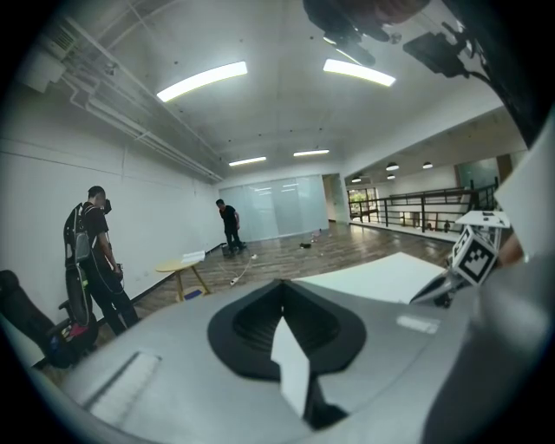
Estimate how far from the lens the spot at (231, 149) is. [metres] Just the number.
3.88
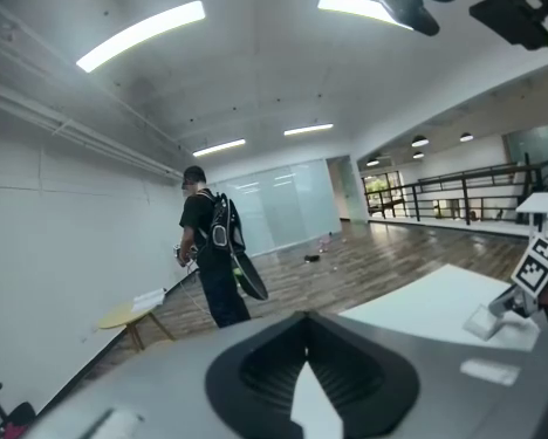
Estimate how far from the lens the spot at (163, 137) is. [metres] Just the number.
3.56
